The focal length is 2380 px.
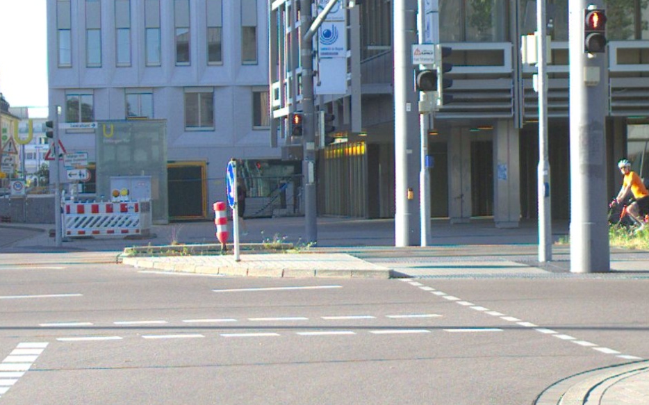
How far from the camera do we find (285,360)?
1844 cm

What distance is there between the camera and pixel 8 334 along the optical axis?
21349 mm

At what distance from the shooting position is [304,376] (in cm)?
1701

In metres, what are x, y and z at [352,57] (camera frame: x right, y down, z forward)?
(0.78, -4.06, 66.94)

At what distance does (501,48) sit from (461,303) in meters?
42.4

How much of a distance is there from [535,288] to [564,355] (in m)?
7.61

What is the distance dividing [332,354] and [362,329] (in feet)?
8.81

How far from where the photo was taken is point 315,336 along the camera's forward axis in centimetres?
2093

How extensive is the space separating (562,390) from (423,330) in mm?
5733

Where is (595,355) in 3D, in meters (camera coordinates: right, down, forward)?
(2.16, 1.21, 19.01)

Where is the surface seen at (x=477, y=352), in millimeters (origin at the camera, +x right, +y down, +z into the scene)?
(1230, 1197, 19128)

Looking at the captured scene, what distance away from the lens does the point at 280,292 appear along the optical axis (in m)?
26.6

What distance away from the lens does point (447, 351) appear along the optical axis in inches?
756

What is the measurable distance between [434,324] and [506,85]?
145ft

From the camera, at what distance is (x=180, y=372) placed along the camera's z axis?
1757 cm

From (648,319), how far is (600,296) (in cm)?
299

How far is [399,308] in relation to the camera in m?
24.3

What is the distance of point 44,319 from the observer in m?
23.1
